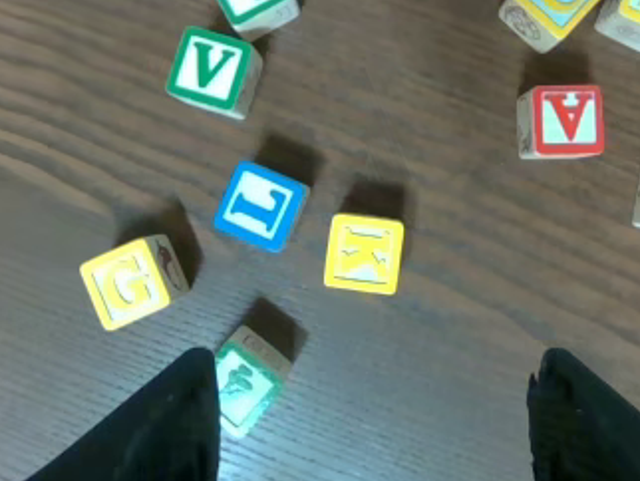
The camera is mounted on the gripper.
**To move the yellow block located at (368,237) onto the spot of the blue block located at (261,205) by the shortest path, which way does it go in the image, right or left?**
left

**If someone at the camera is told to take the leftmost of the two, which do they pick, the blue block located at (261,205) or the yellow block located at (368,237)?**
the blue block

